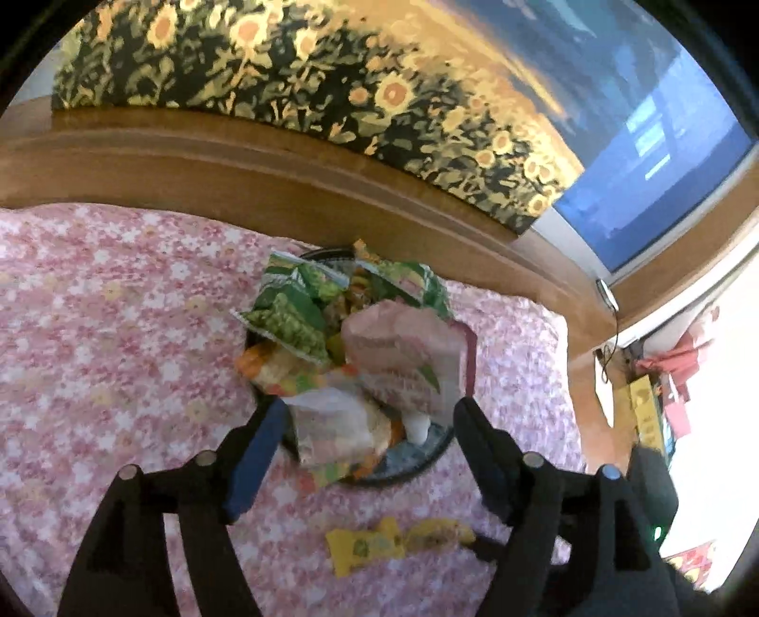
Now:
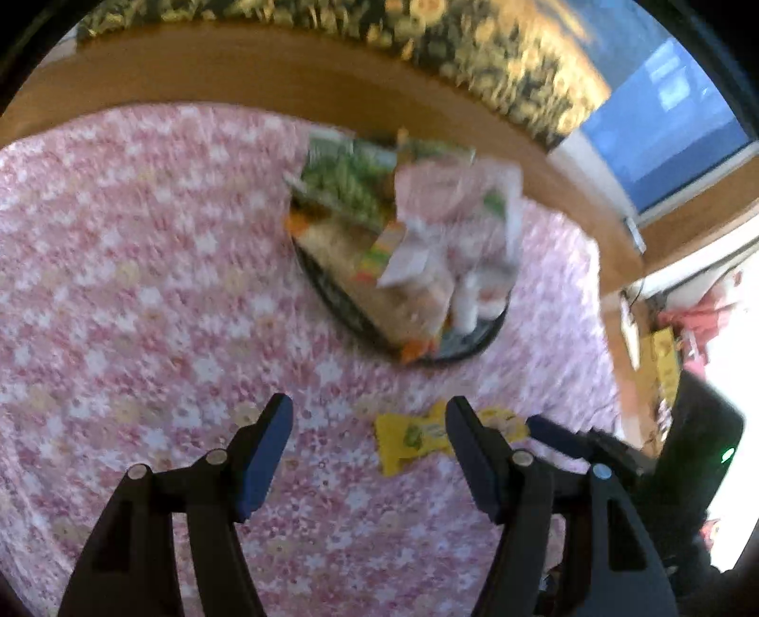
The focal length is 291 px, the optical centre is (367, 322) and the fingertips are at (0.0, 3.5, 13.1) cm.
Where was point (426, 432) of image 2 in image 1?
[373, 545]
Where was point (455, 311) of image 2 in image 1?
[405, 427]
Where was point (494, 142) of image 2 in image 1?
[459, 238]
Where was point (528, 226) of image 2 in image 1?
[491, 321]
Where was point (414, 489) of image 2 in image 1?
[366, 584]
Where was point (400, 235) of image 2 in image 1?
[347, 376]
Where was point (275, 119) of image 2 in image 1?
[235, 232]
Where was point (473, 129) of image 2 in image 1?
[437, 227]
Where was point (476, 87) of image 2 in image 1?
[442, 180]
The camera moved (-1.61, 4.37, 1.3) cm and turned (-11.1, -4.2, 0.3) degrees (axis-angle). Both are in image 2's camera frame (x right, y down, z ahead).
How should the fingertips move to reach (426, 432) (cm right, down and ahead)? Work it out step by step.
Match in image 1: (373, 545)
Lens distortion: too large to triangulate
Estimated depth ≈ 14.1 cm
Right of the camera ≈ 3.1 cm
Down from the camera ≈ 5.7 cm
Offset = (right, down, depth) − fingertips = (3.1, 5.7, 14.1) − (0.0, 3.5, 13.1) = (3.1, 2.2, 1.0) cm
Would the fingertips close on that exact spot? no
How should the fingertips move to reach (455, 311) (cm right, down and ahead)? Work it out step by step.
Match in image 1: (405, 427)
Lens distortion: too large to triangulate
Estimated depth ≈ 16.7 cm
Right of the camera ≈ 5.2 cm
Down from the camera ≈ -0.7 cm
Offset = (right, down, depth) − fingertips = (5.2, -0.7, 16.7) − (0.0, 3.5, 13.1) = (5.2, -4.2, 3.6) cm
Would the fingertips close on that exact spot? no
